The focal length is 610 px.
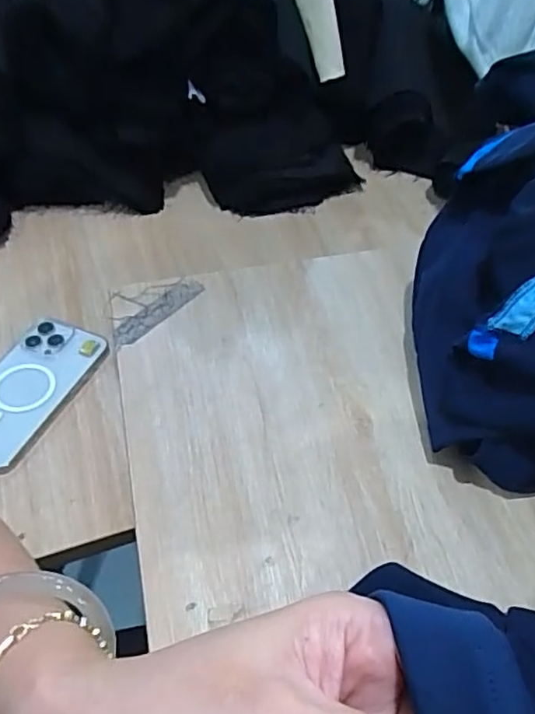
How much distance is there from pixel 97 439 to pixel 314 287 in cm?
25.1

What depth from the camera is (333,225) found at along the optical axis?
0.758 m

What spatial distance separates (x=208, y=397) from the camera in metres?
0.526

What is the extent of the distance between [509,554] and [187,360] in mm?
316

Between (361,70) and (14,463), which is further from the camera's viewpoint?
(361,70)

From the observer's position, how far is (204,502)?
469 mm

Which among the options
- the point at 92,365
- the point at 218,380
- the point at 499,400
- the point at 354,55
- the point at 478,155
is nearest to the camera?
the point at 499,400

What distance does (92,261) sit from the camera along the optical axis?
71.7cm

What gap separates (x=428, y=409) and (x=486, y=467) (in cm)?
6.6

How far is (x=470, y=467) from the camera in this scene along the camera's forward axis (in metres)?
0.462

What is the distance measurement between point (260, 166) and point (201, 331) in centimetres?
27.1

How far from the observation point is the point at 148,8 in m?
0.618

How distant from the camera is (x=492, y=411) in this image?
16.54 inches

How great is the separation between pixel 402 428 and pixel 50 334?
1.149 feet

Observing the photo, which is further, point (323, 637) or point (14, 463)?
point (14, 463)

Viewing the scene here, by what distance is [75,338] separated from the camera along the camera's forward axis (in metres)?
0.619

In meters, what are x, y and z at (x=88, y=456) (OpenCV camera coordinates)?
(-0.153, 0.091, 0.546)

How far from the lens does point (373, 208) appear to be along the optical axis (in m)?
0.781

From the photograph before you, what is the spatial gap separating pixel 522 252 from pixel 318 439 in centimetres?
21.1

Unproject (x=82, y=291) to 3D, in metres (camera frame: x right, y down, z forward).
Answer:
(-0.189, -0.062, 0.683)

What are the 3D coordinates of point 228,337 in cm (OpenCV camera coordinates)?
(-3.3, -1.4, 57.2)

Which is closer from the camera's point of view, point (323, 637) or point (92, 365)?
point (323, 637)

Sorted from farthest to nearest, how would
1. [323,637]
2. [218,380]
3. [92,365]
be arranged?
[92,365]
[218,380]
[323,637]
